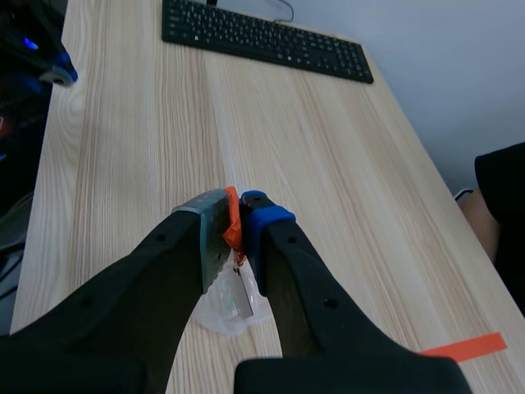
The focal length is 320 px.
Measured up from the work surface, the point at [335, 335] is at 27.0 cm.
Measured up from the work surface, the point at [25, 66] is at 8.6 cm.
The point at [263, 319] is 0.0 cm above the work surface.
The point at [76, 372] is 27.0 cm above the work surface.
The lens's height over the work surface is 32.5 cm.
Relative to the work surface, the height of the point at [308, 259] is 25.7 cm.
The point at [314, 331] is 26.8 cm above the work surface.
